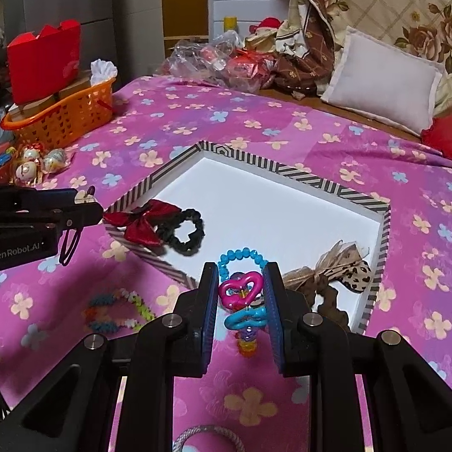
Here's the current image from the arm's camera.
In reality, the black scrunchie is 5 centimetres wide.
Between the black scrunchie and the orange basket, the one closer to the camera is the black scrunchie.
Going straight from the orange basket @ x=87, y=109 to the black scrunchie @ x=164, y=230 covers 45 centimetres.
